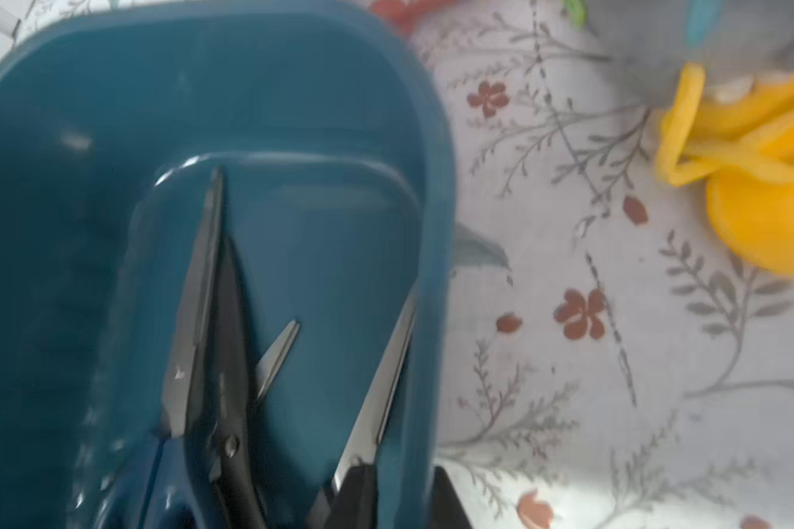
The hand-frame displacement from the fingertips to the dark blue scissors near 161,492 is 82 mm left, 39 mm down and 27 mm forward.
